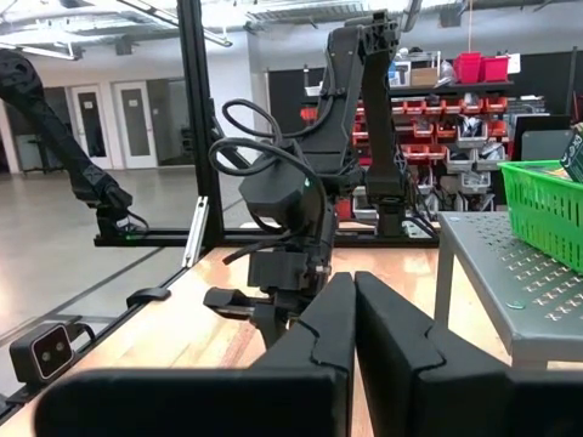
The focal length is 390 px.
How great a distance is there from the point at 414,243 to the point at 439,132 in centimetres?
159.6

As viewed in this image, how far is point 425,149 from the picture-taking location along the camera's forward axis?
2.19 metres

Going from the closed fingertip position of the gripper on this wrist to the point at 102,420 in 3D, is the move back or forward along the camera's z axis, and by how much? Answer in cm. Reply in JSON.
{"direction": "back", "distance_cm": 7.3}

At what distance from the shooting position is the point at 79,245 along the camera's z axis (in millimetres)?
3696

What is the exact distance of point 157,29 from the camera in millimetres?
4610

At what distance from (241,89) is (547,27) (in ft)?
10.96

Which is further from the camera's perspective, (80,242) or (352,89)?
(80,242)

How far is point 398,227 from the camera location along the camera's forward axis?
74.3 cm

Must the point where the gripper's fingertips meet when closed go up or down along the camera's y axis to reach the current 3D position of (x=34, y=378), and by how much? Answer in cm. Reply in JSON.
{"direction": "down", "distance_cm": 14.0}

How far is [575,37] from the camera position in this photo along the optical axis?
378.0 centimetres

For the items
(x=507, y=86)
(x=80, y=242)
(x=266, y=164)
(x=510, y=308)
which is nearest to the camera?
(x=510, y=308)

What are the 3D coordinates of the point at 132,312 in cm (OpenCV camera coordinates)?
(-22.2, 13.3, 56.4)

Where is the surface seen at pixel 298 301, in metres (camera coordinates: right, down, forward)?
(0.007, 0.082, 0.386)

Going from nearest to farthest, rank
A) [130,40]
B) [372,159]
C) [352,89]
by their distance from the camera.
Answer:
[352,89] < [372,159] < [130,40]

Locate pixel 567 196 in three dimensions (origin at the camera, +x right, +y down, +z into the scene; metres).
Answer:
(0.158, -0.013, 0.214)

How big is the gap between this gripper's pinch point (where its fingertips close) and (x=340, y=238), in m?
0.66

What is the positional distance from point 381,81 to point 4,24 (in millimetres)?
5425

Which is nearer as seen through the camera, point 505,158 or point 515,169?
point 515,169

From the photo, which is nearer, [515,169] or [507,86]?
[515,169]

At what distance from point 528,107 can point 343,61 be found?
358.3cm

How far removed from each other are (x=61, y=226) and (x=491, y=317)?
15.698ft

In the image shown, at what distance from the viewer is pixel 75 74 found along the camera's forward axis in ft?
15.77

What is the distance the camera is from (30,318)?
7.798 ft

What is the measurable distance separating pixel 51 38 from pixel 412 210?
17.293 ft

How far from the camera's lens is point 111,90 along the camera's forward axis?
15.769ft

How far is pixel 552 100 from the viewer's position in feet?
11.25

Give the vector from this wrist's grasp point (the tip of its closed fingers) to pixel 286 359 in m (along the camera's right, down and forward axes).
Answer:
(-0.017, 0.002, -0.049)
